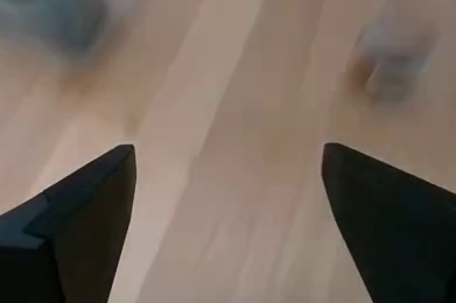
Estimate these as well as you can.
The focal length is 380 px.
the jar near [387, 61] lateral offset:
Right: 13.2 centimeters
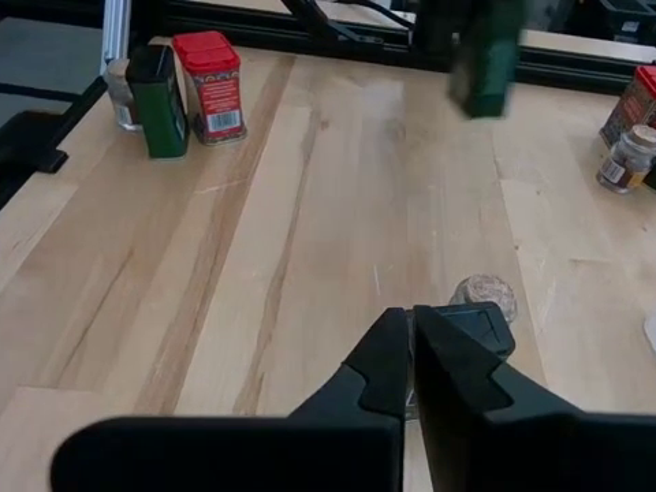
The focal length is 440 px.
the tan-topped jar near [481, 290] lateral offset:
Right: 6.1 centimeters
